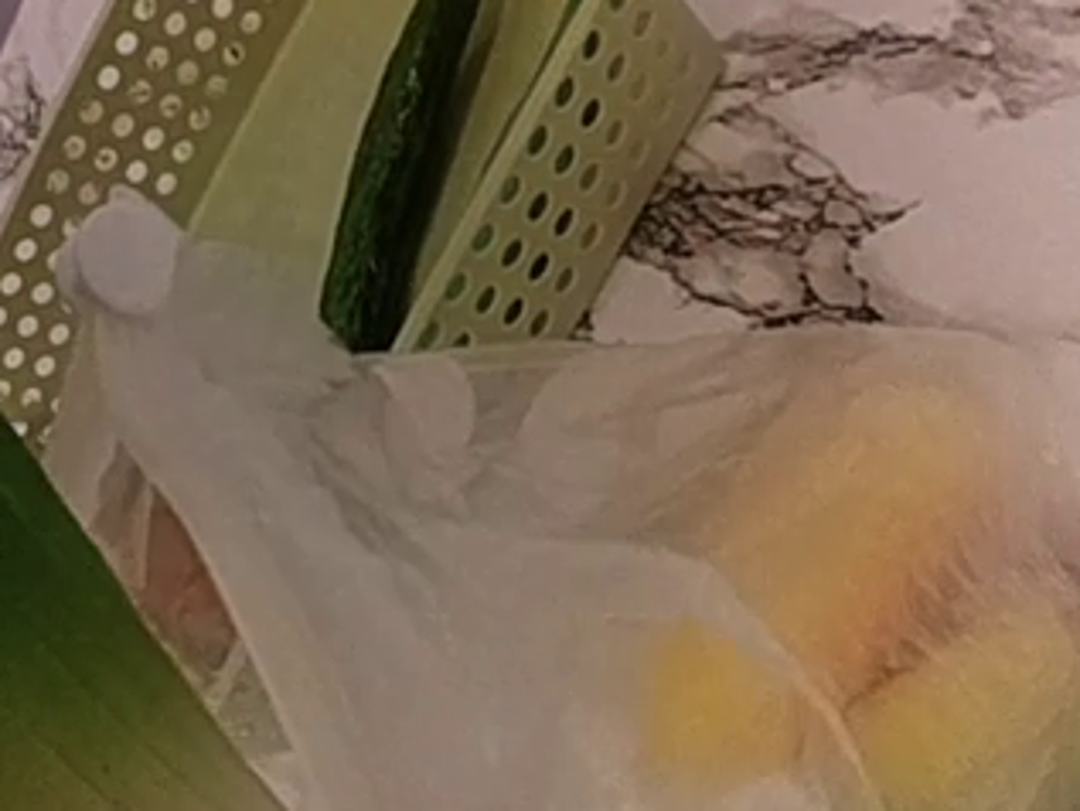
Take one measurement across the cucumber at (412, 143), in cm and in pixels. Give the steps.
Actual size ≈ 2.8 cm
Edges: (364, 132), (443, 151)
Size in the image = √((443 − 364)² + (151 − 132)²) = 81 px
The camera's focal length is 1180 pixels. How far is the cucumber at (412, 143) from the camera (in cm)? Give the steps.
Distance from the camera = focal length × actual size / size in the image = 1180 × 2.8 / 81 = 40.8 cm
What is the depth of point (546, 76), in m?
0.286
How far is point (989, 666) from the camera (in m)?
0.250
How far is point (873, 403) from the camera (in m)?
0.299
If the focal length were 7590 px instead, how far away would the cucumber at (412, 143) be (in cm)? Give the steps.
Distance from the camera = focal length × actual size / size in the image = 7590 × 2.8 / 81 = 262.4 cm
